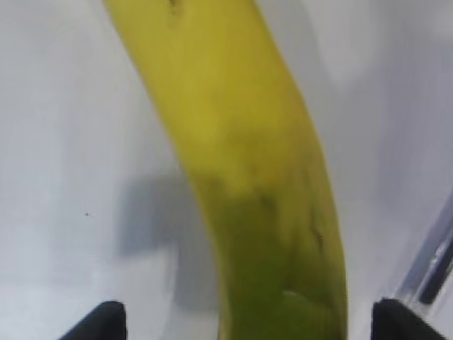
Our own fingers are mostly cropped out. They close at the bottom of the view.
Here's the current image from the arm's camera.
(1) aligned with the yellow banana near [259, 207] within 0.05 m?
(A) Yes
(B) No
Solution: (A)
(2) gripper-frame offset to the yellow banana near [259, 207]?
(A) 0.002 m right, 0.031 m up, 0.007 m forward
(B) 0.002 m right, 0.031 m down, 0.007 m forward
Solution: (A)
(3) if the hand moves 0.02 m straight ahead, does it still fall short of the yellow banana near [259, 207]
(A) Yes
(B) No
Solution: (B)
